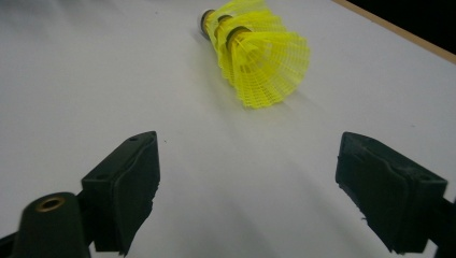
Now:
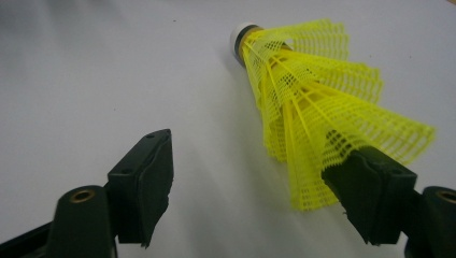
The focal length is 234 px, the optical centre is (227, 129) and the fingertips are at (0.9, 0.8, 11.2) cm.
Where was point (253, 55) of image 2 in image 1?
[213, 27]
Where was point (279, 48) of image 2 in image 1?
[228, 19]
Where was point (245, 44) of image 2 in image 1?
[207, 22]
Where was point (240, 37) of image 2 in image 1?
[203, 18]
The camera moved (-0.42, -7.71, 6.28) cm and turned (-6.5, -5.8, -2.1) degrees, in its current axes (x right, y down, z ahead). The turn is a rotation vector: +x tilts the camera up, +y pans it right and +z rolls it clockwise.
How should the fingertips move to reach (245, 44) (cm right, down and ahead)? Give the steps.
In image 1: (207, 22)
Lens distortion: small
Corrected for the turn = (207, 22) rotated by (6.5, 5.8, 2.1) degrees = (235, -12)
Shift in y = -12 - 44 = -56 px
Pixels from centre = -12 - 129 = -141 px
Depth = (focal length * move down - pixels from centre * move ahead) / shift = (234 * (-7.71) - (-141) * 6.28) / (-56) = (-1804.14 - (-885.48)) / (-56) = -918.66 / (-56) = 16.4 cm
Right of the camera = (x - centre x) * depth / focal length = (245 - 227) * 16.4 / 234 = 1.3 cm
Down from the camera = (y - centre y) * depth / focal length = (44 - 129) * 16.4 / 234 = -6.0 cm
Offset = (right, down, depth) - fingertips = (1.3, -6.0, 16.4) - (0.9, 0.8, 11.2) = (0.4, -6.8, 5.2) cm
Would closing now pinch that exact spot? no
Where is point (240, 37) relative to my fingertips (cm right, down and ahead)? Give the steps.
In image 1: (203, 18)
Lens distortion: small
Corrected for the turn = (203, 18) rotated by (6.5, 5.8, 2.1) degrees = (231, -16)
Shift in y = -16 - 37 = -53 px
Pixels from centre = -16 - 129 = -145 px
Depth = (focal length * move down - pixels from centre * move ahead) / shift = (234 * (-7.71) - (-145) * 6.28) / (-53) = (-1804.14 - (-910.6)) / (-53) = -893.54 / (-53) = 16.9 cm
Right of the camera = (x - centre x) * depth / focal length = (240 - 227) * 16.9 / 234 = 0.9 cm
Down from the camera = (y - centre y) * depth / focal length = (37 - 129) * 16.9 / 234 = -6.6 cm
Offset = (right, down, depth) - fingertips = (0.9, -6.6, 16.9) - (0.9, 0.8, 11.2) = (0.0, -7.4, 5.7) cm
Would closing now pinch that exact spot? no
